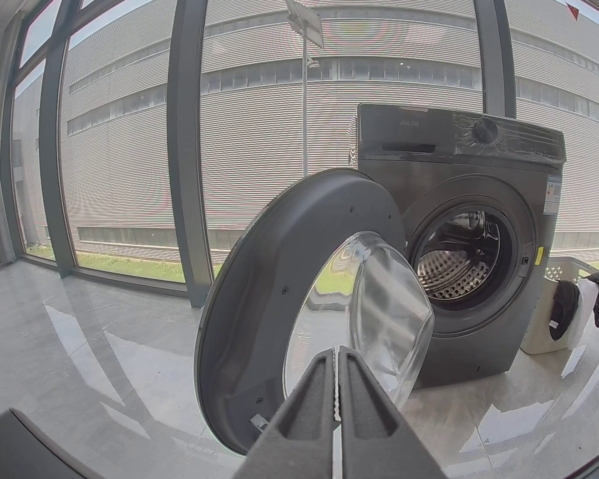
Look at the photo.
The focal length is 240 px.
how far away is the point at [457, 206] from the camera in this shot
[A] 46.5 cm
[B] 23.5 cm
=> A
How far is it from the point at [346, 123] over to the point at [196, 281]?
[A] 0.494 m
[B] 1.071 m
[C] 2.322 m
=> B
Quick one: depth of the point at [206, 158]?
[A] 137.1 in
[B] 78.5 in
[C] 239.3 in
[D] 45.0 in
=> D
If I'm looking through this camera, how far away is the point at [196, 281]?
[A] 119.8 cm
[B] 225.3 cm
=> A
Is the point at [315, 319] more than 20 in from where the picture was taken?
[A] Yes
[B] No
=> B
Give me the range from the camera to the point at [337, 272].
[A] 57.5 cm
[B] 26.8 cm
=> B
